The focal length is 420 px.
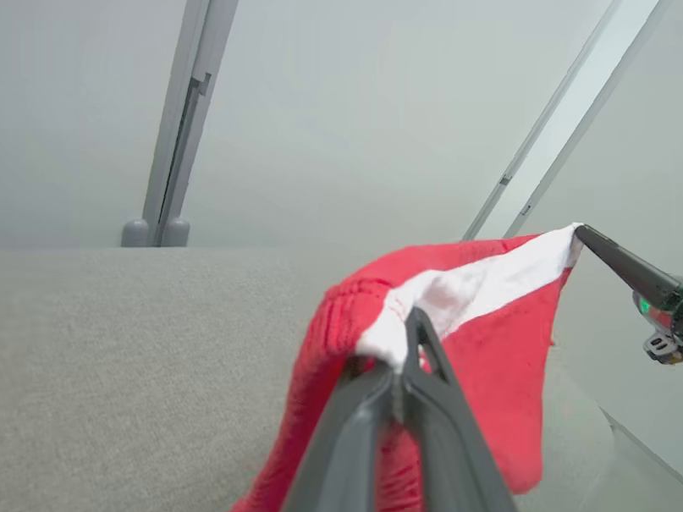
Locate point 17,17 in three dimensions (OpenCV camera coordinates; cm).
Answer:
(-37.0, -27.4, 53.3)

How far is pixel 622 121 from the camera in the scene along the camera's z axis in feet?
3.727

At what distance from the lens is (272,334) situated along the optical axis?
1.389 ft

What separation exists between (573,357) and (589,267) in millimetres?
290

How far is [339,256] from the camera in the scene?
2.119ft

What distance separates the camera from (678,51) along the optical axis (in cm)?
103.6

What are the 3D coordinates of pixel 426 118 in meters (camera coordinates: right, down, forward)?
(0.207, -0.336, 1.018)

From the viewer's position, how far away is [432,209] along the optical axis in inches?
49.35

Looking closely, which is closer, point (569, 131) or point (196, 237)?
point (196, 237)

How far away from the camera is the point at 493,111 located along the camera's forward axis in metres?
1.144

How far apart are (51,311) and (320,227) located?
2.326 feet

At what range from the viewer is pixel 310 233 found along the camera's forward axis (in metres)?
1.026

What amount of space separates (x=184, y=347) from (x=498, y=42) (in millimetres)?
1011

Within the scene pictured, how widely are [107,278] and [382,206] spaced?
0.785 m

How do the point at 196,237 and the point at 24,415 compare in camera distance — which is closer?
the point at 24,415

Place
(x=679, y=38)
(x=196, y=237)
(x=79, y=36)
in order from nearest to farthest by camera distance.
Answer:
1. (x=79, y=36)
2. (x=196, y=237)
3. (x=679, y=38)

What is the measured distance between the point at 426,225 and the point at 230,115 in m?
0.714

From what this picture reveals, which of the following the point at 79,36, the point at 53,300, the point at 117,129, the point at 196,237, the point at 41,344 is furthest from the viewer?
the point at 196,237

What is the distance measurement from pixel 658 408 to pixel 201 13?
1394 millimetres

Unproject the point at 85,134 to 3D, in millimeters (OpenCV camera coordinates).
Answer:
(-356, -169, 643)

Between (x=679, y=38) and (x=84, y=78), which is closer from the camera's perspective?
(x=84, y=78)

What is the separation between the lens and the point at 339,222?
106.0cm

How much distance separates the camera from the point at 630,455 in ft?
3.318
